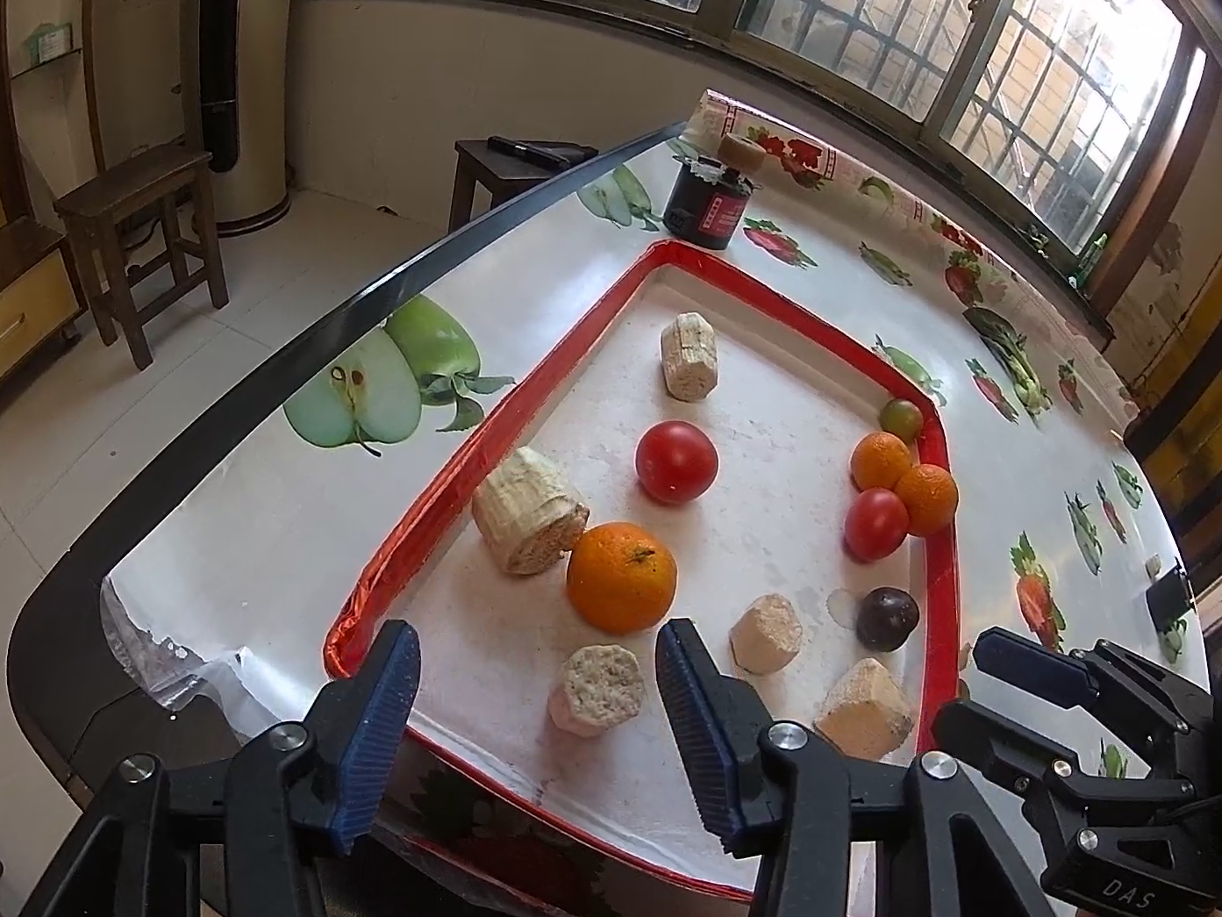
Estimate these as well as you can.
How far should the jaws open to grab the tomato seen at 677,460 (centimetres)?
3.1 centimetres.
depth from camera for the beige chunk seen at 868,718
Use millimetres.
148 millimetres.
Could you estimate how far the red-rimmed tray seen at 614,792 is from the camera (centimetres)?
14.3 centimetres.
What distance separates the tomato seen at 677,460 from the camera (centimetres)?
19.4 centimetres.
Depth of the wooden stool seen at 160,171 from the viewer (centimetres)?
90.7 centimetres.
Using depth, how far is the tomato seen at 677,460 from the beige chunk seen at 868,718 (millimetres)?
118 millimetres.
